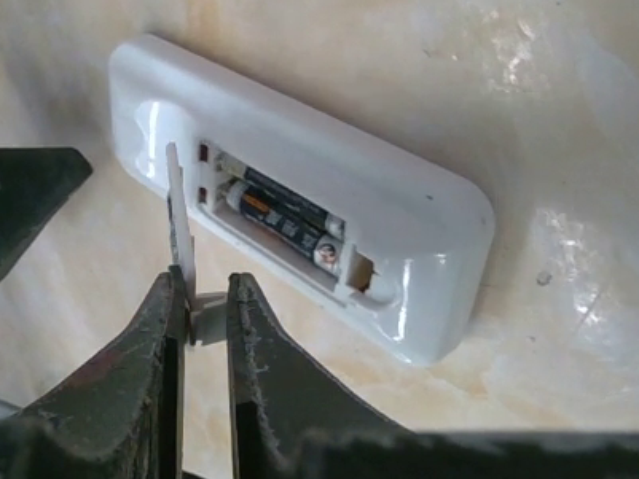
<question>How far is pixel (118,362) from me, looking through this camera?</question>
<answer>approximately 3.7 in</answer>
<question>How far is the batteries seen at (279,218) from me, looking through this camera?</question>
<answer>approximately 7.1 in</answer>
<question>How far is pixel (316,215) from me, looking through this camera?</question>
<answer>approximately 6.7 in</answer>
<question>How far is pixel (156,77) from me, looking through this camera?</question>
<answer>approximately 7.6 in</answer>
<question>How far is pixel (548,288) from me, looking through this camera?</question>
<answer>approximately 6.2 in</answer>
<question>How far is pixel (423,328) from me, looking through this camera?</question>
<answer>approximately 6.3 in</answer>
